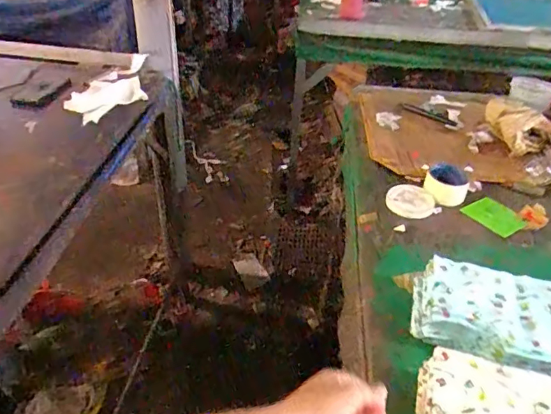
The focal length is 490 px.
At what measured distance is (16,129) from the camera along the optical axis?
3.697ft

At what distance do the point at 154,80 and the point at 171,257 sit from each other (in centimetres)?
94.8

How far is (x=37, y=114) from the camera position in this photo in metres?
1.194

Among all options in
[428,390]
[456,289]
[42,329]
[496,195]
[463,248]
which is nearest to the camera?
[428,390]

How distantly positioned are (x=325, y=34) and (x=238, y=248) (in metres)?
0.970

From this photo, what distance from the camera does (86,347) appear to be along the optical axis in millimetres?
1748

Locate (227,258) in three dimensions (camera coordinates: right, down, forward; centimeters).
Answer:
(-21.1, 22.5, 216.4)

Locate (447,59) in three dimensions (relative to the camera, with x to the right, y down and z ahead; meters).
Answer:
(0.596, -0.509, 1.710)

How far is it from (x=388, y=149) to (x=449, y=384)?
61.1 centimetres

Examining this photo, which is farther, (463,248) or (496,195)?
(496,195)

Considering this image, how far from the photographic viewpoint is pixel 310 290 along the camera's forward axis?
6.315 ft

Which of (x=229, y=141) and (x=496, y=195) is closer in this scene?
(x=496, y=195)

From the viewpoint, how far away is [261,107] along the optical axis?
2.900m

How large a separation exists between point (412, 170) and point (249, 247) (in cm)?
120.2

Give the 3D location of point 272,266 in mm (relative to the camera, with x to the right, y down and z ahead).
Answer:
(-12, 250, 2069)

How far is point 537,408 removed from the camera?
57.4 centimetres

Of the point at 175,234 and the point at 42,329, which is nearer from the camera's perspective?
the point at 42,329

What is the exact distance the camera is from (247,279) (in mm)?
2041

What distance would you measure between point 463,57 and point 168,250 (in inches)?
54.88

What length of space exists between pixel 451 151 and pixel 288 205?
133.5cm

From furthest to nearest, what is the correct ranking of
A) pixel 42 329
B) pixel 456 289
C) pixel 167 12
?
1. pixel 42 329
2. pixel 167 12
3. pixel 456 289

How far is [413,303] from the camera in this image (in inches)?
29.29

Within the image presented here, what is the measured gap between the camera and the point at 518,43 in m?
1.693
